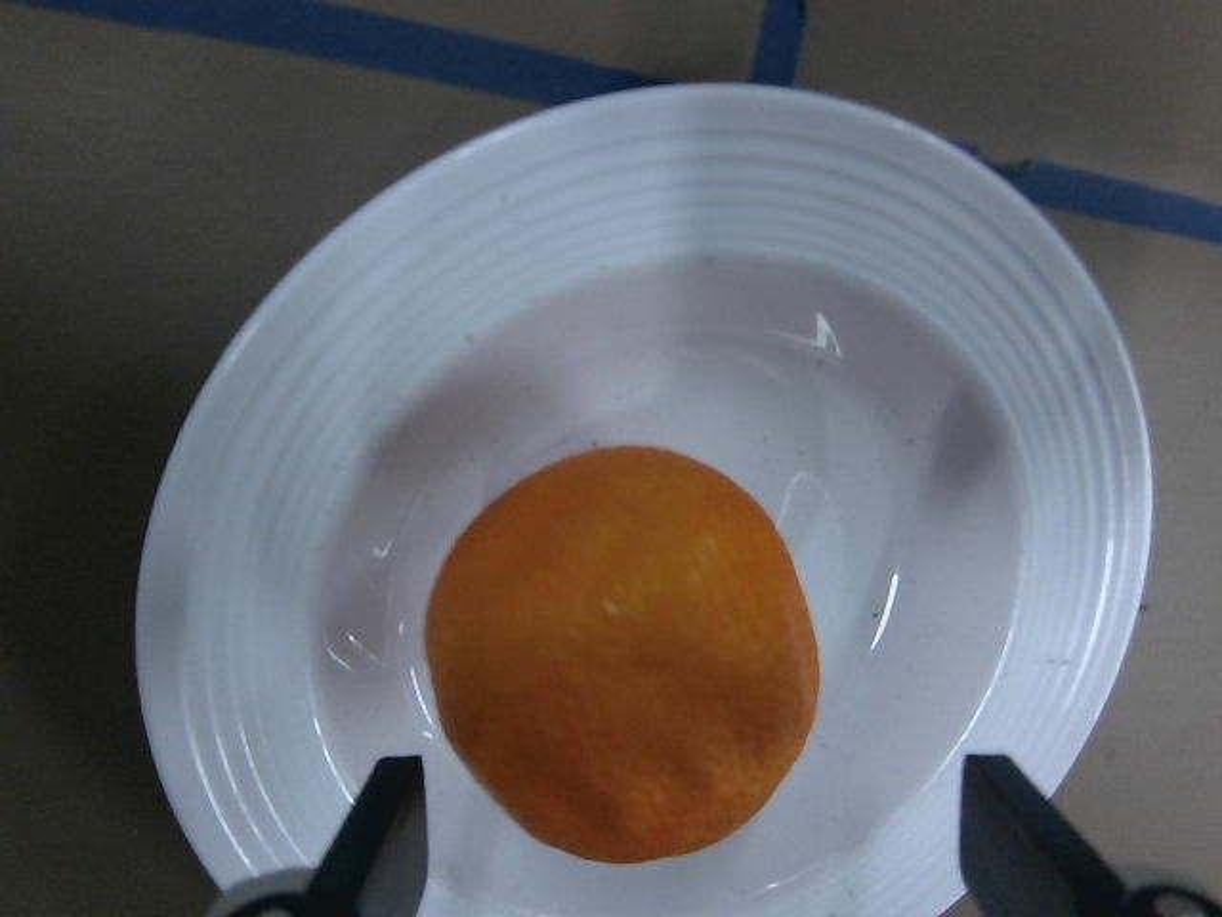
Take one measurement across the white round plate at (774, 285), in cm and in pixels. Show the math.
Actual span ≈ 21.5 cm
Edges: (157, 501), (1150, 501)
Span in the image = 1150 - 157 = 993 px
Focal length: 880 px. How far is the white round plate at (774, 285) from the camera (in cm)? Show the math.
Depth = focal length · actual span / span in the image = 880 · 21.5 / 993 = 19.1 cm
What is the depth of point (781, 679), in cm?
17.5
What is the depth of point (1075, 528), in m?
0.217
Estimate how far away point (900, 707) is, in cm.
23.4
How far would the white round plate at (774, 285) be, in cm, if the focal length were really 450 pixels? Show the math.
Depth = focal length · actual span / span in the image = 450 · 21.5 / 993 = 9.7 cm
